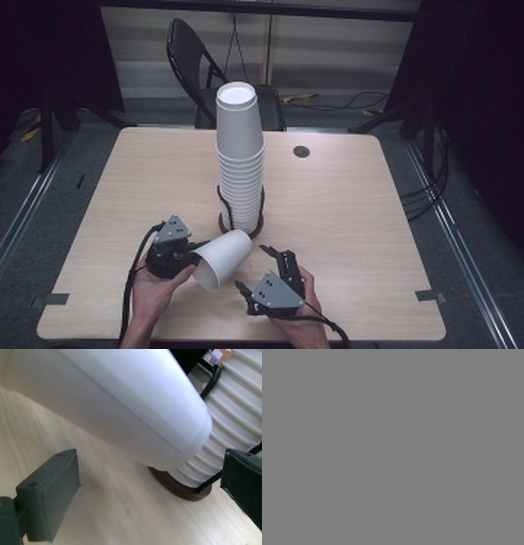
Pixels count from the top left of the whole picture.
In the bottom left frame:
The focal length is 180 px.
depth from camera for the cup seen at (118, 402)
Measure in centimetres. The cup seen at (118, 402) sits about 8.8 centimetres away.
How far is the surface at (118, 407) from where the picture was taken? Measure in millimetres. Its depth is about 90 millimetres.
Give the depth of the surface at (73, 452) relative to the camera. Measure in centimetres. About 9.4 centimetres from the camera.
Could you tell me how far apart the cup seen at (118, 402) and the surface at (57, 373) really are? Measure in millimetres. Straight line: 30 millimetres.
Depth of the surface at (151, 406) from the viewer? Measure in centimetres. Around 9.2 centimetres.
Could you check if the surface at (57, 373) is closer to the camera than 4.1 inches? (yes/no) Yes
